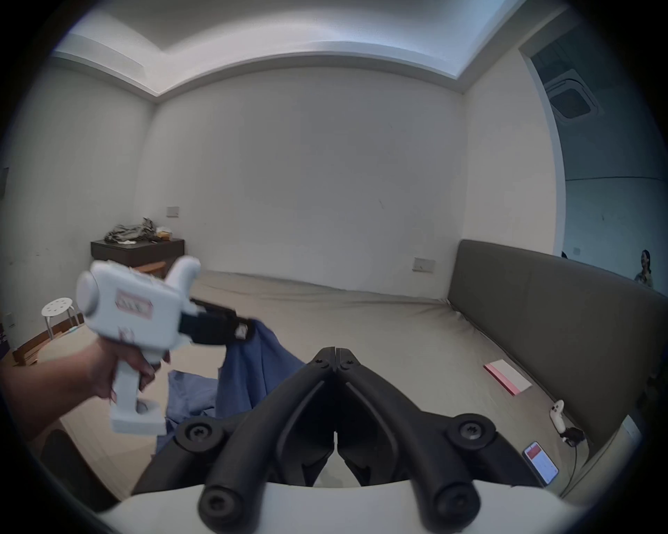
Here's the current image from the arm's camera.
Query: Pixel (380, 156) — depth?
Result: 124.7 cm
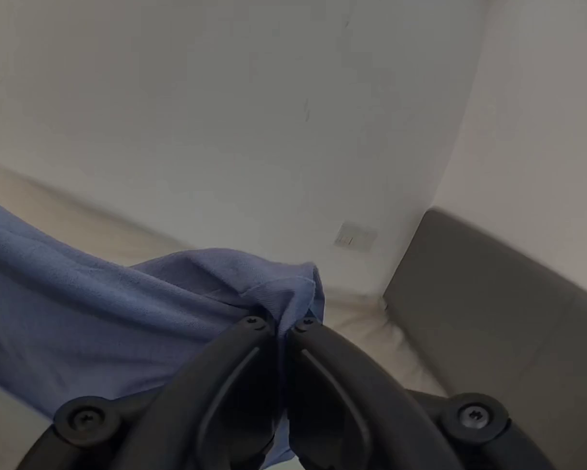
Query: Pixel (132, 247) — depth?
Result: 82.9 cm
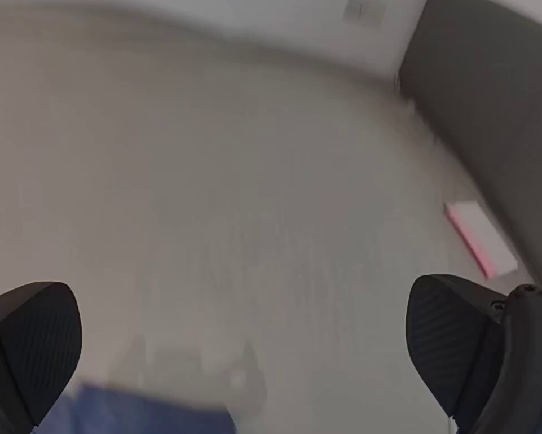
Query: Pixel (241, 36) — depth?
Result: 115.3 cm
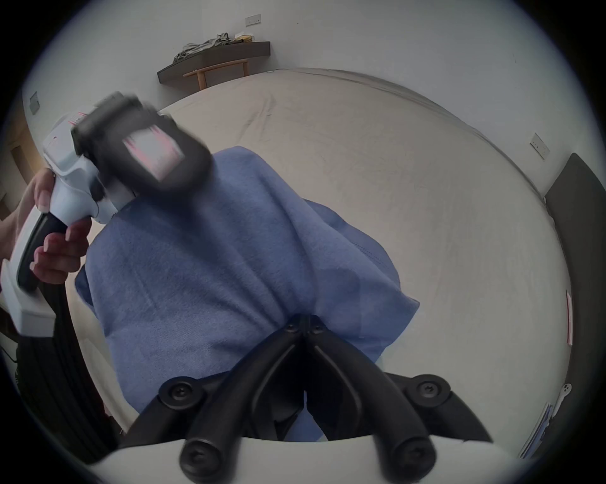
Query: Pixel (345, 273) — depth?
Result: 10.4 cm
